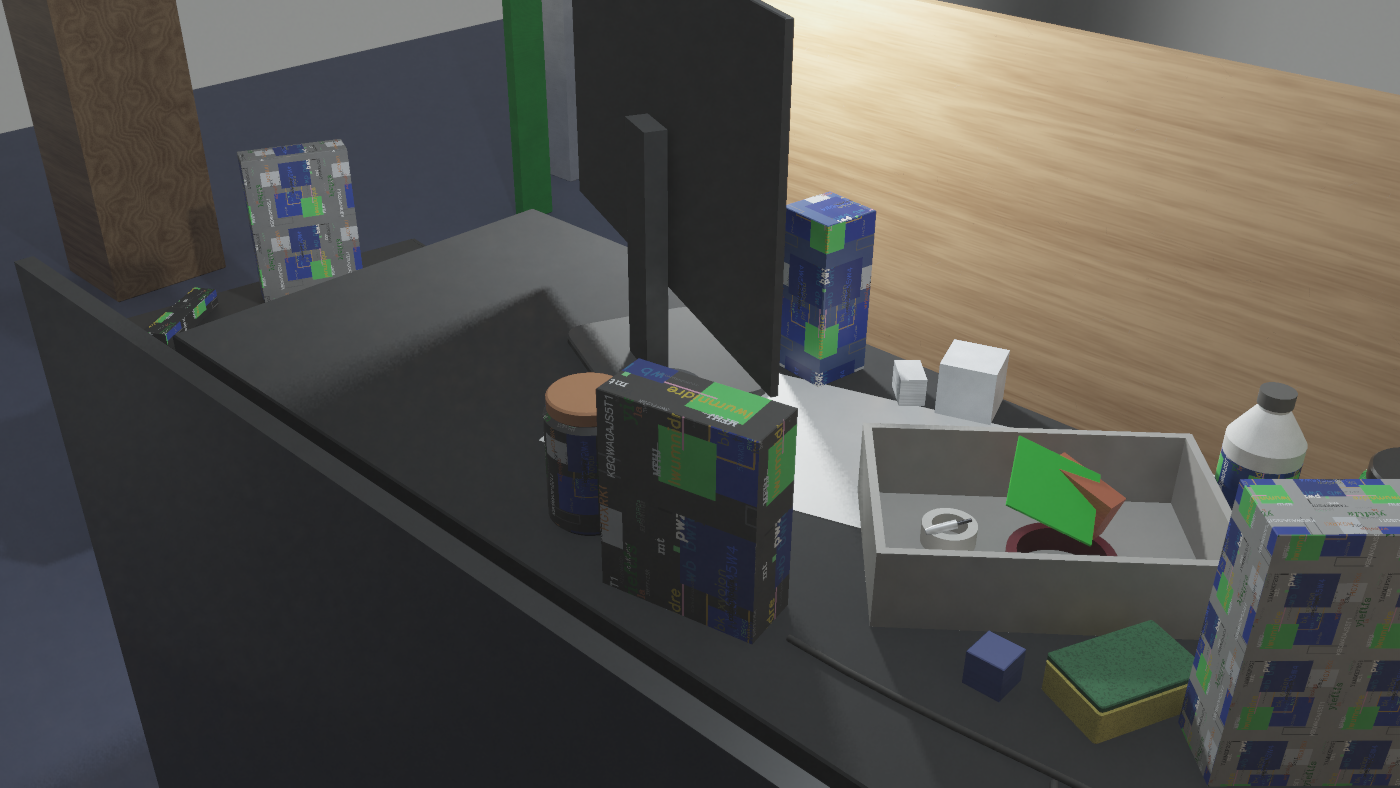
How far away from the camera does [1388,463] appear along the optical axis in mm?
1056

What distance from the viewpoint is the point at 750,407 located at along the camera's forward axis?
1.006 metres

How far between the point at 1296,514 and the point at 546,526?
2.080 feet

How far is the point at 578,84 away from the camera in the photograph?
5.094 feet

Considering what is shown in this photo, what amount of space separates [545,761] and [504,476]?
1.258ft

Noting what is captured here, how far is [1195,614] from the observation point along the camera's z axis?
1055mm

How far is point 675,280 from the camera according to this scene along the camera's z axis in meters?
1.367

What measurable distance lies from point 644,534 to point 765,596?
110mm

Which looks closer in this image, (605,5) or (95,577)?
(605,5)

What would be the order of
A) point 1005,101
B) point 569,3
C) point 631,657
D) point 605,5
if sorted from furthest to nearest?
point 569,3, point 1005,101, point 605,5, point 631,657

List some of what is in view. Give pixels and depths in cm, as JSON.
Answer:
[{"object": "plug", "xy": [945, 526], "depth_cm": 114.9}, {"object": "block", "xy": [993, 666], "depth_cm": 99.3}]

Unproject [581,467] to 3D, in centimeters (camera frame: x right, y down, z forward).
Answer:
(-10.3, 6.4, 114.2)

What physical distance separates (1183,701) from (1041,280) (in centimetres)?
85.8

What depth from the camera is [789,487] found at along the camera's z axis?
1.036 meters

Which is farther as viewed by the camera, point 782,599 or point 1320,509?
point 782,599

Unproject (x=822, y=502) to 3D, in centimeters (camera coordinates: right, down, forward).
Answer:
(11.5, 10.2, 123.4)

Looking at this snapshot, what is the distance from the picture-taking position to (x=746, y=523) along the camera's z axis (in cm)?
100.5

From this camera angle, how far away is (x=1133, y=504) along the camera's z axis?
1.230m
